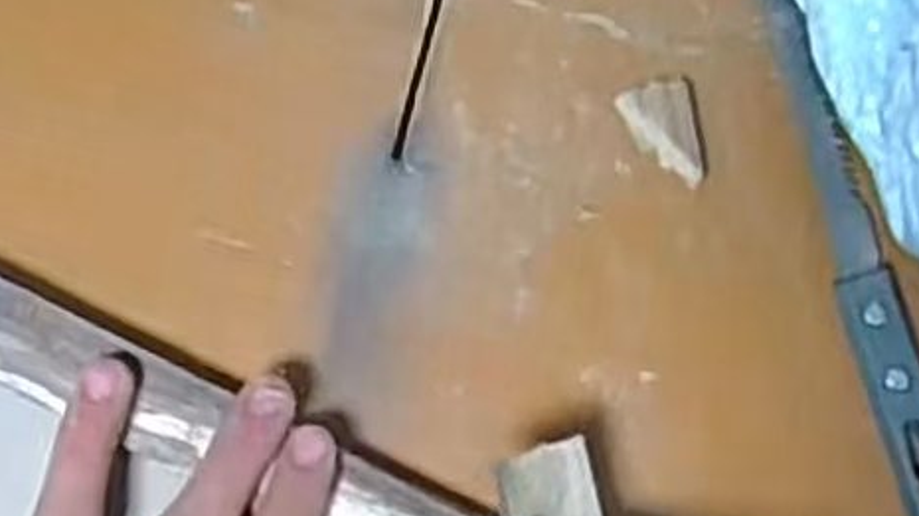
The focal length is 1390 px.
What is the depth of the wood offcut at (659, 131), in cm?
41.2
